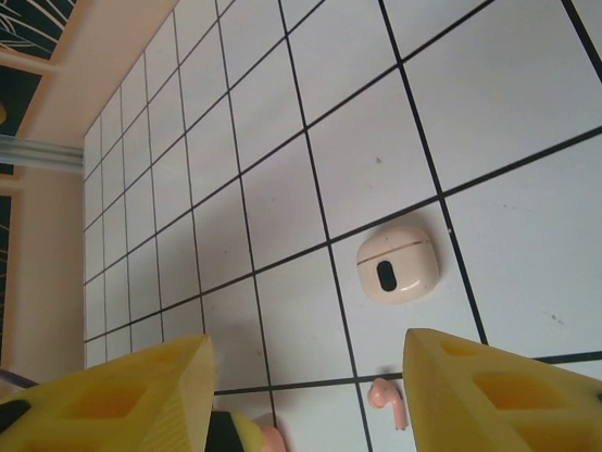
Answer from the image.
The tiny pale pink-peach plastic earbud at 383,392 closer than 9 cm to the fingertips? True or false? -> false
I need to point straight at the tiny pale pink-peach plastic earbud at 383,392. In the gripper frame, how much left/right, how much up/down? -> right by 5.2 cm, down by 15.9 cm
